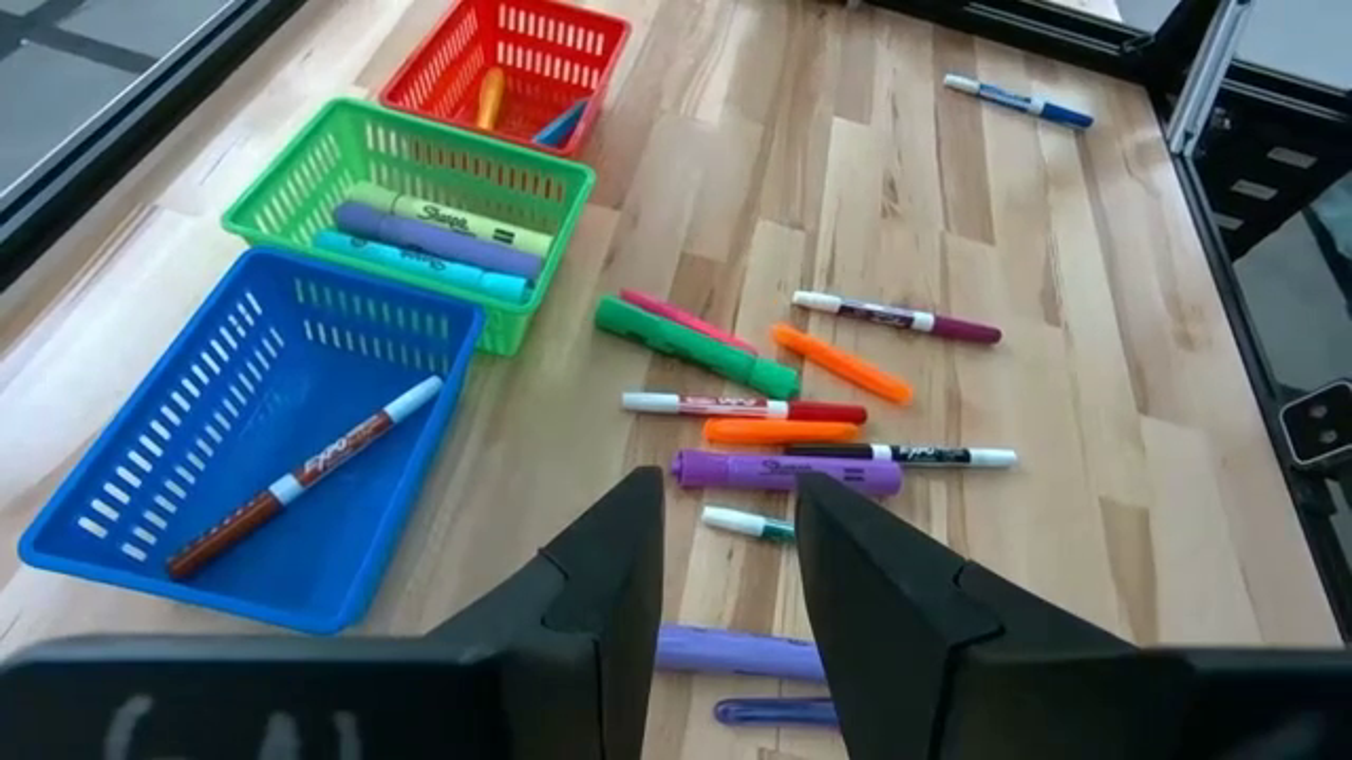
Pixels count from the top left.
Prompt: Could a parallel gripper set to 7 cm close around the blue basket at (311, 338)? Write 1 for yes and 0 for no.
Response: 0

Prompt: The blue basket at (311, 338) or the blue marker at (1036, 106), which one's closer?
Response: the blue basket

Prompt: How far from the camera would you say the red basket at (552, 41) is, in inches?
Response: 19.2 in

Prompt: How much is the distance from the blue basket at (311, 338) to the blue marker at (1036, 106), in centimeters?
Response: 61.9 cm

